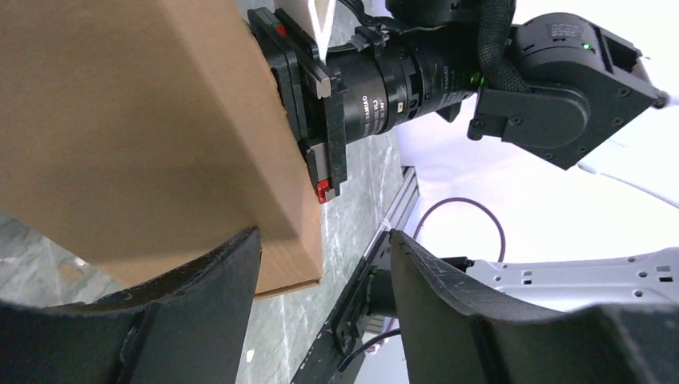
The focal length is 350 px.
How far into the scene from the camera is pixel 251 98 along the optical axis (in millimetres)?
129

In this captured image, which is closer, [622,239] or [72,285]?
[72,285]

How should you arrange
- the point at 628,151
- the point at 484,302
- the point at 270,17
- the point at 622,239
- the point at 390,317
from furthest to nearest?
the point at 622,239
the point at 390,317
the point at 628,151
the point at 270,17
the point at 484,302

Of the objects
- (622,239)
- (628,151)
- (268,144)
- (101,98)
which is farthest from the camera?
(622,239)

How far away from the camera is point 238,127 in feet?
0.38

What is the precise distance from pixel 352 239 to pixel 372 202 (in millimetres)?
81

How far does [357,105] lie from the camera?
0.19 m

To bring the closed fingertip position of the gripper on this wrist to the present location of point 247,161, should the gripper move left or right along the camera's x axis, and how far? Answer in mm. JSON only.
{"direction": "left", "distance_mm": 26}

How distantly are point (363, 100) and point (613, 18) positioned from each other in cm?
45.9

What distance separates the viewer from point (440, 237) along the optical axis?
0.75m

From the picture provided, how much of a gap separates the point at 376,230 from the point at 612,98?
1.225ft

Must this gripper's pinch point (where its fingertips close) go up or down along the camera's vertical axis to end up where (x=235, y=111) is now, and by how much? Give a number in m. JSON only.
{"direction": "up", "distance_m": 0.045}

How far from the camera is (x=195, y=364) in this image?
3.22 inches

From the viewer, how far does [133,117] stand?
10.3cm

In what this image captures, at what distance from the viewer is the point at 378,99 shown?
7.54 inches

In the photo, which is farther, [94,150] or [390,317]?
[390,317]

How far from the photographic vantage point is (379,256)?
1.671ft

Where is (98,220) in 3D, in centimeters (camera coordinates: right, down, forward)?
(-9.0, 1.0, 12.9)

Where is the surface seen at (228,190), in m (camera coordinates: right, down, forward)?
(-0.041, -0.002, 0.129)

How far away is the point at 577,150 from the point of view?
0.20 metres

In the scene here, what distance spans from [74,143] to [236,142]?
0.161 ft

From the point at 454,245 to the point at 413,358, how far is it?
27.11 inches

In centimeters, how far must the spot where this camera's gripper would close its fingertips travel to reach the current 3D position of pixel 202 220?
5.0

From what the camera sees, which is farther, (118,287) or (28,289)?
(118,287)

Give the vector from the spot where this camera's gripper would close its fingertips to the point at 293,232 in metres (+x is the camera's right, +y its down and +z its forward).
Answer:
(-0.014, -0.001, 0.003)

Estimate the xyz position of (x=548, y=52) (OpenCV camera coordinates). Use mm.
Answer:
(111, -75, 180)
